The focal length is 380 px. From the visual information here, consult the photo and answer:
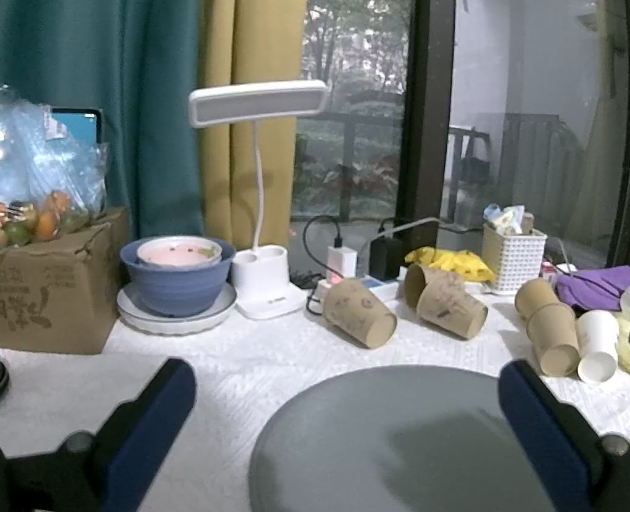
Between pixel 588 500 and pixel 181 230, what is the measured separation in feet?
1.960

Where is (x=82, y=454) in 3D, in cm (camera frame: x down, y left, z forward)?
(4.4, 5.4, 6.5)

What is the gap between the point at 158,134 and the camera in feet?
1.658

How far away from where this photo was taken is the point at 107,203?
0.554 m

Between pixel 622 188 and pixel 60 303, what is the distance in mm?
1524

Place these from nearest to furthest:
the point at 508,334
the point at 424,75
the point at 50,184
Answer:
the point at 50,184 < the point at 508,334 < the point at 424,75

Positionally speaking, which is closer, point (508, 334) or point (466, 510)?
point (466, 510)

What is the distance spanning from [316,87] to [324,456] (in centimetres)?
37.2

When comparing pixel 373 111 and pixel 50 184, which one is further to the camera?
pixel 373 111

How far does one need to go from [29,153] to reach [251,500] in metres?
0.501

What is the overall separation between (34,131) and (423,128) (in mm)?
667

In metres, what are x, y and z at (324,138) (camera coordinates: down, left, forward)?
(-0.227, -0.017, 0.708)

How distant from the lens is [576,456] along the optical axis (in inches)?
2.39

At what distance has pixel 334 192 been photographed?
750 millimetres

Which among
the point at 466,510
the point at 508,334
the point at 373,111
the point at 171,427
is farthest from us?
the point at 373,111

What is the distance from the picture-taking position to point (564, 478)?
6.3 cm

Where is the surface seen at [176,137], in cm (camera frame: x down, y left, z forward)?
(-17.1, 20.3, 50.7)

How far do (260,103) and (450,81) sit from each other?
17.99 inches

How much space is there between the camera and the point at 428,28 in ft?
2.020

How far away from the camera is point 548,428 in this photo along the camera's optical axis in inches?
2.91

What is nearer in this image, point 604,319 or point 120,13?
point 604,319

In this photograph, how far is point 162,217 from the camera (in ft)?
1.855

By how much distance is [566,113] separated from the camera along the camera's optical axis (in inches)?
33.40
